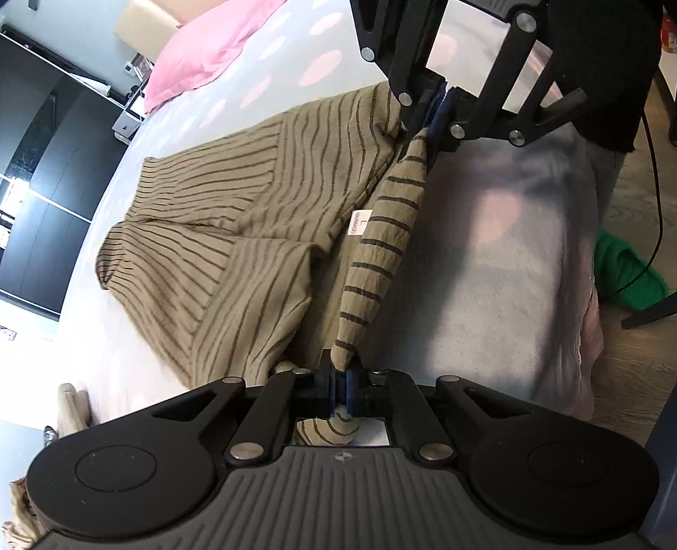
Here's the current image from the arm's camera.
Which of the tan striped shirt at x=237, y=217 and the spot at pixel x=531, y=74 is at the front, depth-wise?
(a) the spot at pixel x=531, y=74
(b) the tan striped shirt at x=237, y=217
(a) the spot at pixel x=531, y=74
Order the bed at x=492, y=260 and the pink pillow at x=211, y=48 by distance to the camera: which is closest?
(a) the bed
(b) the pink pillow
(a) the bed
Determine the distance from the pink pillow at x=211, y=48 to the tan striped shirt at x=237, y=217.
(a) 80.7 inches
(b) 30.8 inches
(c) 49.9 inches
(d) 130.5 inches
(b) 30.8 inches
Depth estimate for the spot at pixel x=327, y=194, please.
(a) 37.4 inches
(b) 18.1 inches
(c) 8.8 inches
(c) 8.8 inches
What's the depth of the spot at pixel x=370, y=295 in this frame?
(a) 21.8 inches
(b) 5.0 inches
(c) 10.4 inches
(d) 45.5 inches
(b) 5.0 inches
